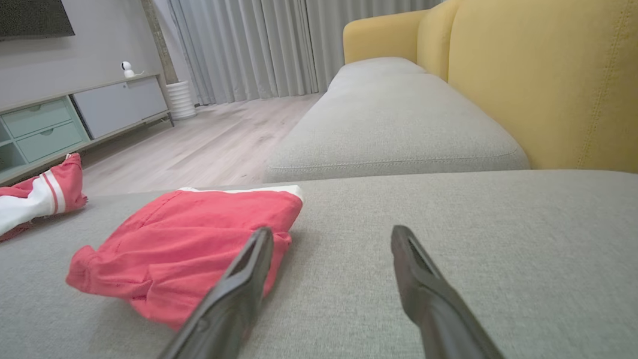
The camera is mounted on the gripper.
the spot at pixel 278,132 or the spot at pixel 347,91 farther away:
the spot at pixel 278,132
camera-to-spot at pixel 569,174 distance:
37.8 centimeters
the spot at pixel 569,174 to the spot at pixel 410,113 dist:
41.9 centimeters
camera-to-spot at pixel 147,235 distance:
24.3 centimeters
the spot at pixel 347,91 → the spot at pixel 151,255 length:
105.7 centimeters
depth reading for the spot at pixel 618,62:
42.1 centimeters
